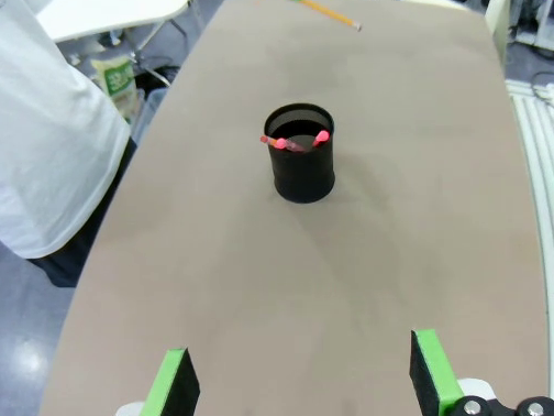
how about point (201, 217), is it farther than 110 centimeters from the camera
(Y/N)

N

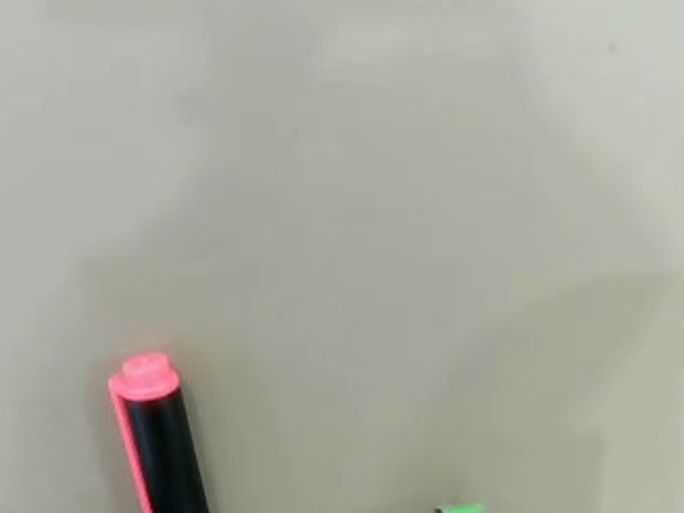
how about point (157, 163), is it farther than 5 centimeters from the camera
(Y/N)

Y

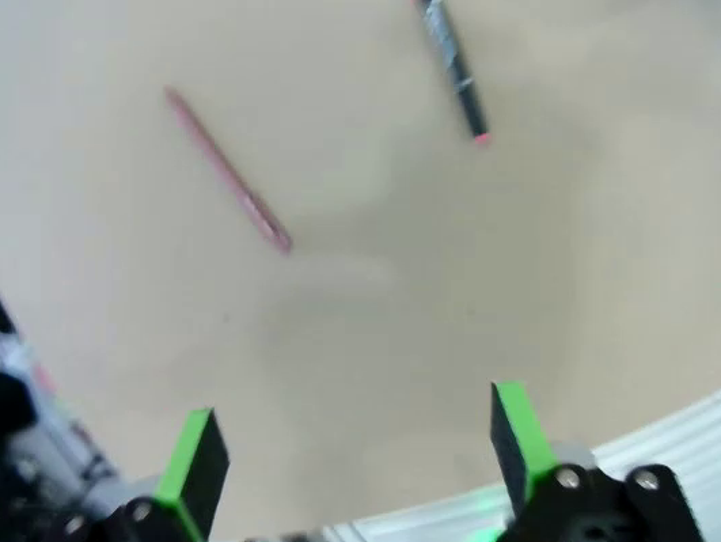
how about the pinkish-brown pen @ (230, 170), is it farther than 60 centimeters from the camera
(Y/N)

N

